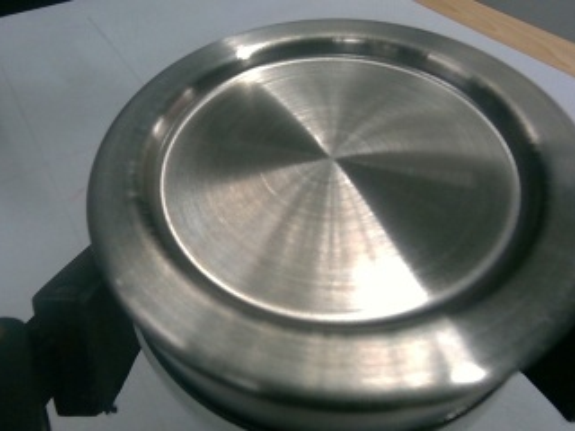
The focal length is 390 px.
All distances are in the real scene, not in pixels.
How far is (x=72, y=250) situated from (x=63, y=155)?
0.088 m

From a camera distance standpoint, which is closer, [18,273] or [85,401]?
[85,401]

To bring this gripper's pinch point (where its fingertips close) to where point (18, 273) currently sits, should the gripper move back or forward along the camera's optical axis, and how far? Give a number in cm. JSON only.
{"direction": "forward", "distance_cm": 10.0}

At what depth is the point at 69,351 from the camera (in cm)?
7.0

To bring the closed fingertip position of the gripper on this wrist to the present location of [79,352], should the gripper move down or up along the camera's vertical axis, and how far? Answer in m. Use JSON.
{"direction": "down", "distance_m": 0.019}

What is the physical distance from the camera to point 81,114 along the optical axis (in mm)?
304

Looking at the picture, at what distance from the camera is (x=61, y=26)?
1.281 ft

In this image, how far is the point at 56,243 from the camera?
0.741ft

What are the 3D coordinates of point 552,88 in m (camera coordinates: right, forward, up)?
(0.226, 0.336, 0.108)

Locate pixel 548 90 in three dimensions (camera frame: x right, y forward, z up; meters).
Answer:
(0.221, 0.334, 0.106)

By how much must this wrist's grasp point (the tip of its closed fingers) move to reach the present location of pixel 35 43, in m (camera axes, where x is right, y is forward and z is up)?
(-0.250, 0.256, 0.173)

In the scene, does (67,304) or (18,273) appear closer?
(67,304)

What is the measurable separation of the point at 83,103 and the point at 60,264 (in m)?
0.158

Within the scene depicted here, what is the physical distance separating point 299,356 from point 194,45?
37.4 centimetres

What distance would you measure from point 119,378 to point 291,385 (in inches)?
1.81

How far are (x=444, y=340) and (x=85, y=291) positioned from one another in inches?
2.46

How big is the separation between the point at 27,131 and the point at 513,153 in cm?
32.4

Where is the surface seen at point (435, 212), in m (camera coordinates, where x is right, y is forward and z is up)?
(0.028, 0.075, 0.001)

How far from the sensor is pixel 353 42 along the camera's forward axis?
10.6 cm

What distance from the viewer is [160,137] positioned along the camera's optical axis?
87mm

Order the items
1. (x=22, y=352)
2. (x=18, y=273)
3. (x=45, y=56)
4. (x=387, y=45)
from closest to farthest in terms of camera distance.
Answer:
(x=22, y=352) → (x=387, y=45) → (x=18, y=273) → (x=45, y=56)

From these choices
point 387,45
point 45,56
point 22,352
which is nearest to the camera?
point 22,352

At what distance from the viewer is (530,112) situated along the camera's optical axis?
0.087 meters

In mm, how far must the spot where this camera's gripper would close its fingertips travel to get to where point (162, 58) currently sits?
312

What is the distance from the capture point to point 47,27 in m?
0.388

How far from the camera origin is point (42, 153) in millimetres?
274

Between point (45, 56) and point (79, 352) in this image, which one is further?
point (45, 56)
